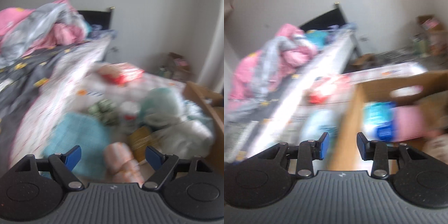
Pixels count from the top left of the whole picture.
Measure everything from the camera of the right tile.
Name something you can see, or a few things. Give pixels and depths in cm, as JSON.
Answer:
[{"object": "blue-white pack", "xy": [378, 118], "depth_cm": 32.8}, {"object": "pink cloth", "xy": [409, 118], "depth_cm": 29.3}]

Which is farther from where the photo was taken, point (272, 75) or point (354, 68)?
point (354, 68)

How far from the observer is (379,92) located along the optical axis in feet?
1.156

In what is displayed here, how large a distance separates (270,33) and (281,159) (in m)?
2.854

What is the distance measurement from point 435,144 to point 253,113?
113.5cm

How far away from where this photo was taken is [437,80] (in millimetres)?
252

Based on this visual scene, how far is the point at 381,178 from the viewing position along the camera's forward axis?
0.053 meters

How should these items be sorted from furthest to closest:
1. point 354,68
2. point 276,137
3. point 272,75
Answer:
point 354,68 → point 272,75 → point 276,137

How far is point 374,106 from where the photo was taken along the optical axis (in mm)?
365

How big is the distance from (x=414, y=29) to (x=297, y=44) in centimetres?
157.2

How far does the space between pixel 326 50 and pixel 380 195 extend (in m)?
1.271

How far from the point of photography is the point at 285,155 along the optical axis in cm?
7.9

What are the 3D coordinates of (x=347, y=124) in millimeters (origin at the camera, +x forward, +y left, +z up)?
(277, -25, -27)

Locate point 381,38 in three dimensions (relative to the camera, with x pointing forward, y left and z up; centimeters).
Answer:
(158.2, -66.5, 108.1)

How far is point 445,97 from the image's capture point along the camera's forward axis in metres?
0.240

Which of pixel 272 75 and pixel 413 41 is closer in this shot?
pixel 272 75

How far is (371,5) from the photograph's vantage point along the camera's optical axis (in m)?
1.252

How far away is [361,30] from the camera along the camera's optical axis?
1604mm
